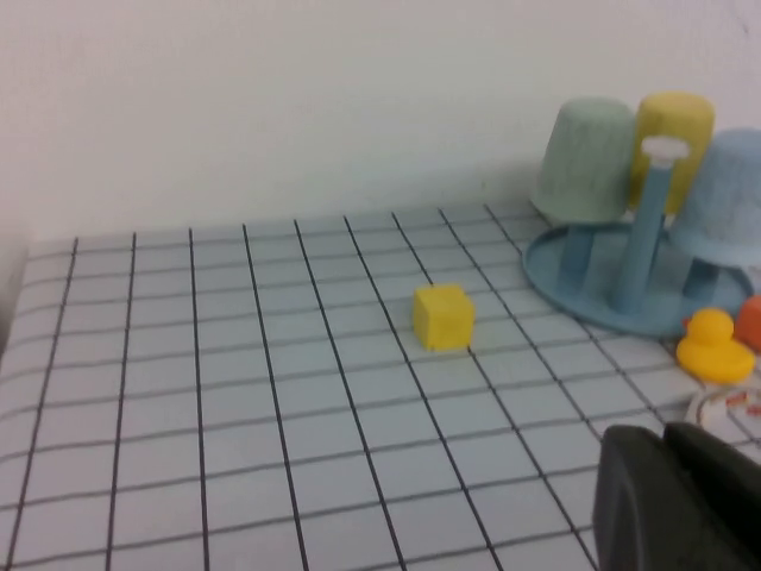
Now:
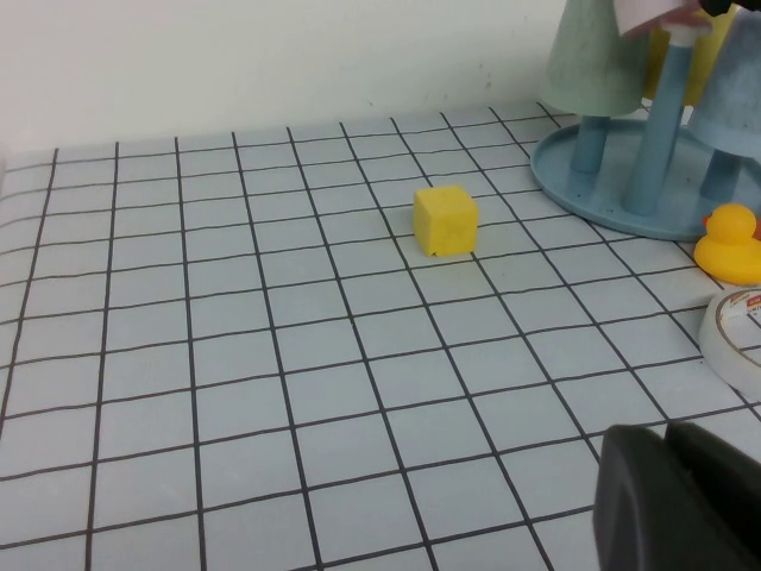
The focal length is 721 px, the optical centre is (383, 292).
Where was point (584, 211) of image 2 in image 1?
[573, 309]
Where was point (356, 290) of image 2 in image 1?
[358, 382]
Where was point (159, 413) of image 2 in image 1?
[171, 502]
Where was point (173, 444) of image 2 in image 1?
[183, 533]
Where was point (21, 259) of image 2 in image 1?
[41, 348]
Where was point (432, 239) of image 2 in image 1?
[430, 335]
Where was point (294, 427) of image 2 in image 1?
[298, 518]
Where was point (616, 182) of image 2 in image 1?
[603, 281]
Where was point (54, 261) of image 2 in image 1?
[72, 350]
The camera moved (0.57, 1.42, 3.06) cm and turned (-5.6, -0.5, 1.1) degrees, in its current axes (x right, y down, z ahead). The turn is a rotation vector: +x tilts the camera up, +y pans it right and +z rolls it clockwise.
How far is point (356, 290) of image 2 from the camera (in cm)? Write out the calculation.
In image 1: (358, 382)
Lens distortion: small
With the camera's turn undone = (358, 382) rotated by (5.6, 0.5, -1.1) degrees = (366, 311)
Disparity in y = 311 − 290 = 21 px
Pixels from centre = 311 − 292 = 19 px
Depth = (focal length × move down − pixels from centre × move ahead) / disparity = (721 × 1.42 − 19 × 3.06) / 21 = (1023.82 − 58.14) / 21 = 965.68 / 21 = 46.0 cm
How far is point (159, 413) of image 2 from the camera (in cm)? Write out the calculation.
In image 1: (171, 502)
Lens distortion: small
With the camera's turn undone = (171, 502) rotated by (5.6, 0.5, -1.1) degrees = (186, 431)
Disparity in x = 186 − 159 = 27 px
Pixels from centre = 186 − 383 = -197 px
Depth = (focal length × move right − pixels from centre × move ahead) / disparity = (721 × 0.57 − (-197) × 3.06) / 27 = (410.97 − (-602.82)) / 27 = 1013.79 / 27 = 37.5 cm
